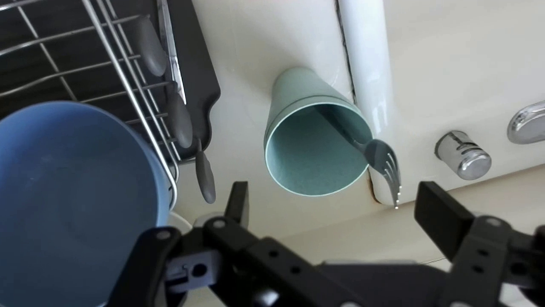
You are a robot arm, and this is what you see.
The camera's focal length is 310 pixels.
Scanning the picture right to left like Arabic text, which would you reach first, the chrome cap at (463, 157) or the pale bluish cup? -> the chrome cap
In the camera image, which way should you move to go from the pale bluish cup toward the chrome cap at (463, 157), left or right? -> right
